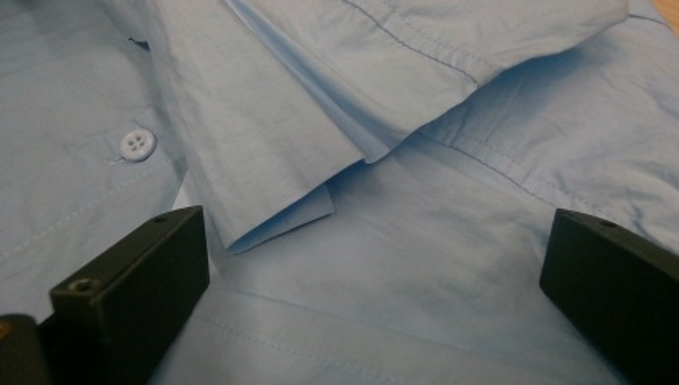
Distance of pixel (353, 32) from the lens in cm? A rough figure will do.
Roughly 9 centimeters from the viewpoint.
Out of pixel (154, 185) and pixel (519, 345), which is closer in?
Looks like pixel (519, 345).
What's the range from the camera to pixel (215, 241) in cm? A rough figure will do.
I'd estimate 9 centimeters.
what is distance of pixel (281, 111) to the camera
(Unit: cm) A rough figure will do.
8 centimeters, roughly.
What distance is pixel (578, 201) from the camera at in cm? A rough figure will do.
Around 9 centimeters.
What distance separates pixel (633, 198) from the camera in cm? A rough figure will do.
The depth is 9 centimeters.
